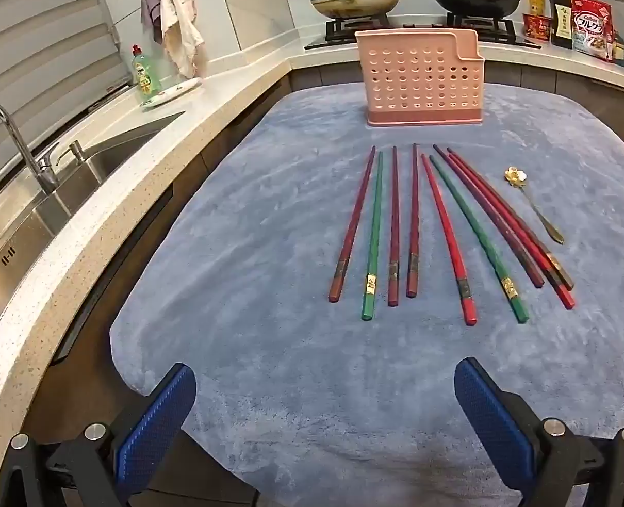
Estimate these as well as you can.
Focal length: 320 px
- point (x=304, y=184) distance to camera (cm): 36.6
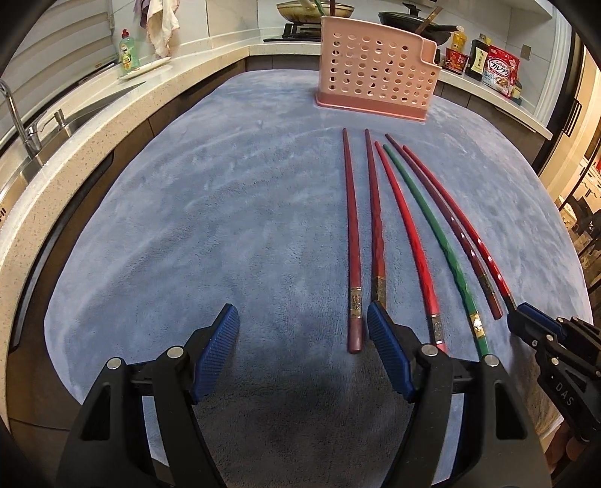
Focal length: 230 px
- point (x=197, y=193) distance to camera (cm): 18.5
